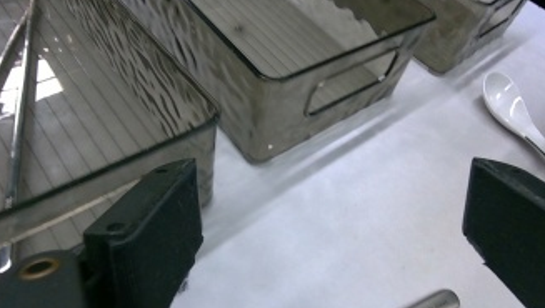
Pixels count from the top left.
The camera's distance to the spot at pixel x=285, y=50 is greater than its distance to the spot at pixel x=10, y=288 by 25.6 cm.
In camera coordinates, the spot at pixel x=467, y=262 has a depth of 21.7 cm.
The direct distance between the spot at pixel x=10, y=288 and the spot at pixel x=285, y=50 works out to 28.4 cm.
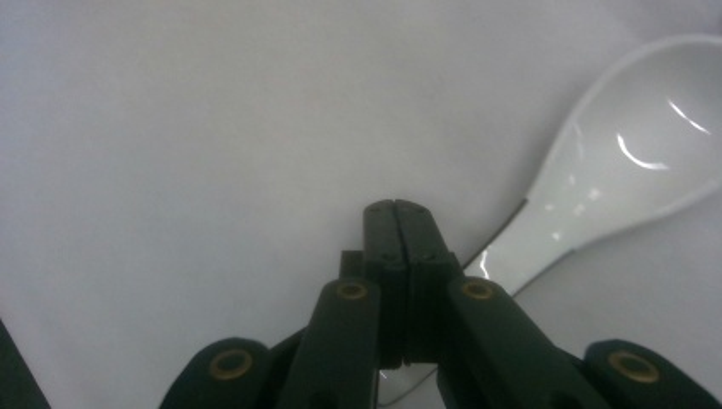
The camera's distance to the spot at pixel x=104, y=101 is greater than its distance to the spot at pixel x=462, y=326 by 6.7 cm.
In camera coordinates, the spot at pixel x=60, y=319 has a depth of 11.4 cm.
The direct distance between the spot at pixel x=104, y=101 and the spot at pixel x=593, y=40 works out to 16.9 cm.
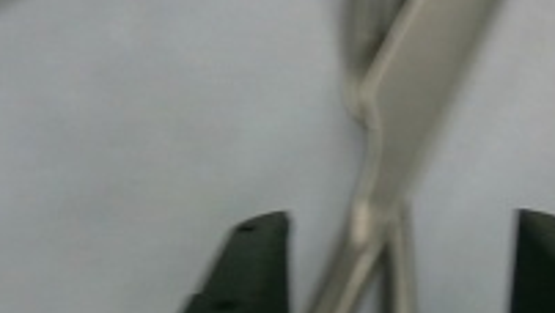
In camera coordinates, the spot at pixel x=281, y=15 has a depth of 15.6 cm.
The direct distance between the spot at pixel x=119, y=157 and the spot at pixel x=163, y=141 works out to 1.1 cm.
